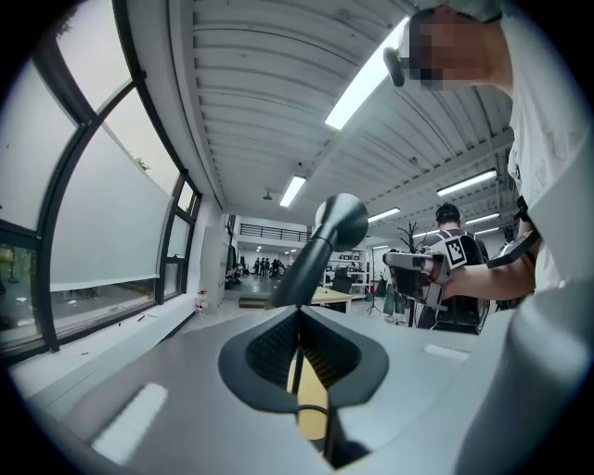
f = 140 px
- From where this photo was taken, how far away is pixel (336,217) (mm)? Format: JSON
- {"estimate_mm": 264}
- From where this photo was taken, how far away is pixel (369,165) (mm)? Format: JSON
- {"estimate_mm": 2162}
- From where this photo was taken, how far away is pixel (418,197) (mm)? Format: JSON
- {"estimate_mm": 2839}
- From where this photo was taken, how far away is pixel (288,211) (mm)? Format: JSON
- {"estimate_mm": 4542}
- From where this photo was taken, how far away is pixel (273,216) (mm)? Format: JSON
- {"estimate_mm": 4504}
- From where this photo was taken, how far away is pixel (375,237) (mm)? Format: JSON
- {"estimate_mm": 4771}
